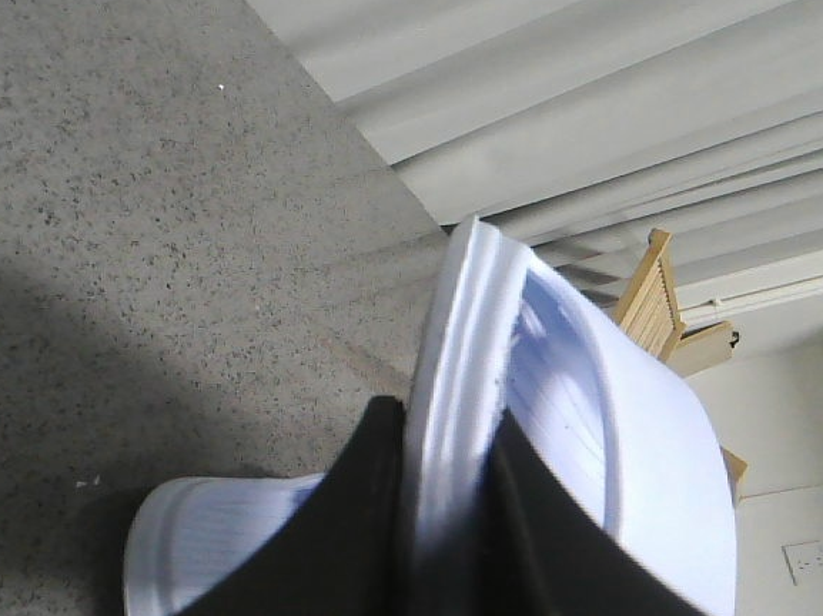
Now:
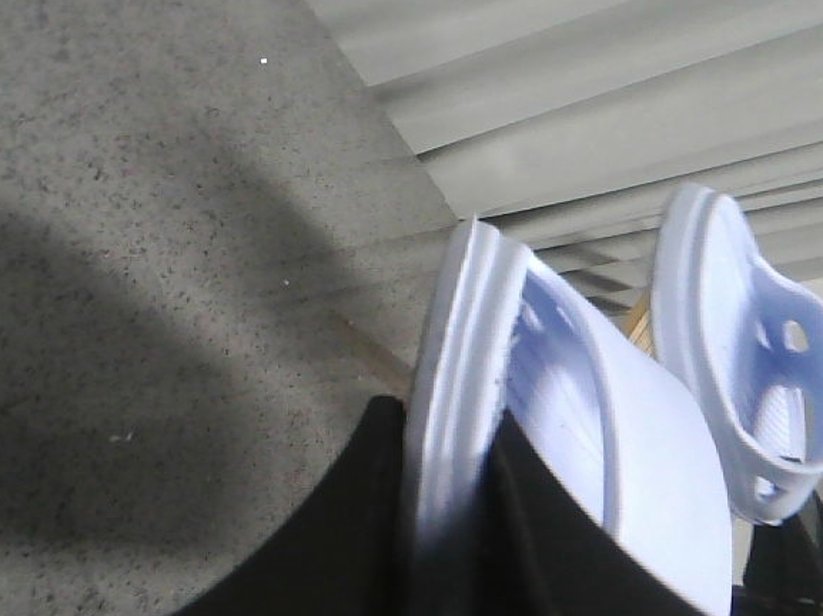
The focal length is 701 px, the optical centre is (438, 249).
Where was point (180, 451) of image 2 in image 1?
[152, 489]
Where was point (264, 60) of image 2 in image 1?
[222, 86]
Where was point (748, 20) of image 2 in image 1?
[708, 11]
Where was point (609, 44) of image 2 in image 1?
[573, 43]
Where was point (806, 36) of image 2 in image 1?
[768, 22]
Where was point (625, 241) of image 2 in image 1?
[609, 233]
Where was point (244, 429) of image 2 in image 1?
[220, 461]
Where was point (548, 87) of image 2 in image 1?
[515, 90]
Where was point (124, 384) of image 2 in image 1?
[88, 428]
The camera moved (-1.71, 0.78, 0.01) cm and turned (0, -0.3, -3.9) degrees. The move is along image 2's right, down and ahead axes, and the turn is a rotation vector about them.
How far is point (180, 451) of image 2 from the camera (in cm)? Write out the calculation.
Same point in image 1: (152, 489)
Lens distortion: small
Without the rotation = (152, 489) rotated by (0, 0.3, 3.9) degrees = (141, 469)
Disparity in x = 141 - 180 = -39 px
Pixels from centre = 141 - 438 = -297 px
Depth = (focal length * move right - pixels from centre * move ahead) / disparity = (701 * (-1.71) - (-297) * 0.01) / (-39) = (-1198.71 - (-2.97)) / (-39) = -1195.74 / (-39) = 30.7 cm
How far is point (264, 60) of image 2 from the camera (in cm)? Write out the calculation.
Same point in image 1: (222, 86)
Lens distortion: small
Without the rotation = (222, 86) rotated by (0, 0.3, 3.9) degrees = (238, 72)
Disparity in x = 238 - 264 = -26 px
Pixels from centre = 238 - 438 = -200 px
Depth = (focal length * move right - pixels from centre * move ahead) / disparity = (701 * (-1.71) - (-200) * 0.01) / (-26) = (-1198.71 - (-2)) / (-26) = -1196.71 / (-26) = 46.0 cm
